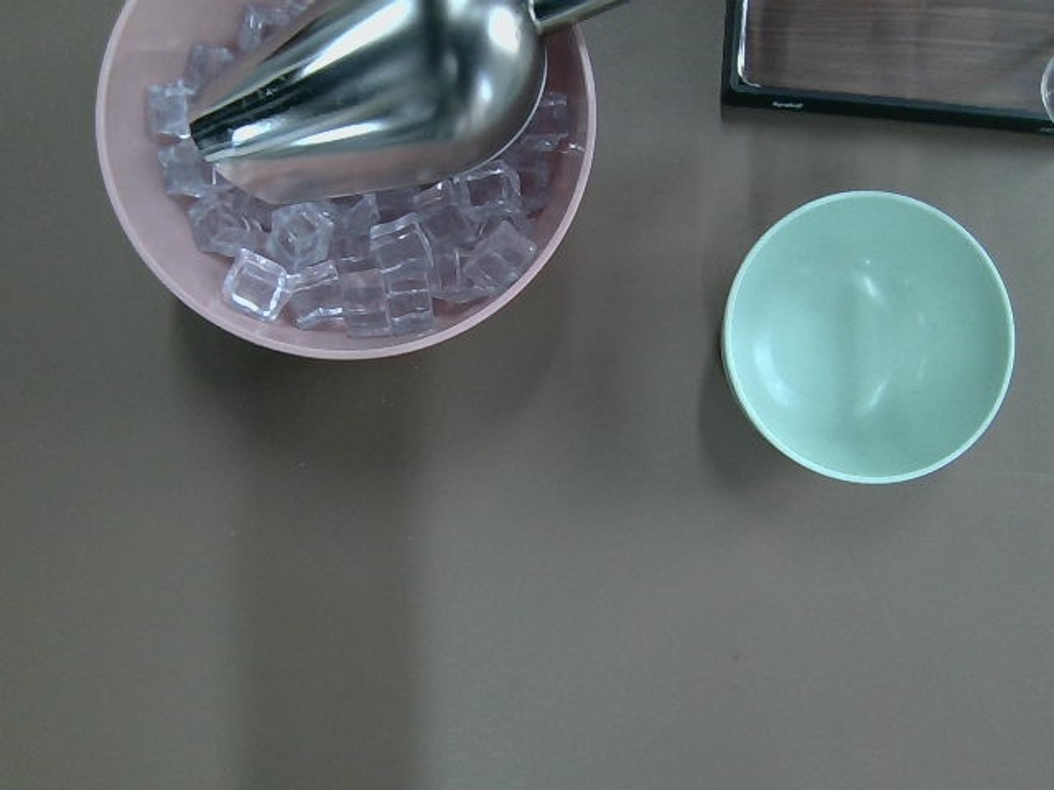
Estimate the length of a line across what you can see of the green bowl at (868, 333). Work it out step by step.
Real size ~ 13.4 cm
Edge pixels: (766, 234), (973, 441)
Apparent size = sqrt((973 - 766)**2 + (441 - 234)**2) = 293 px
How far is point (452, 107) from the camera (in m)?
0.298
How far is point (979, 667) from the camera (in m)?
0.397
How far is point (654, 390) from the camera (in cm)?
39.8
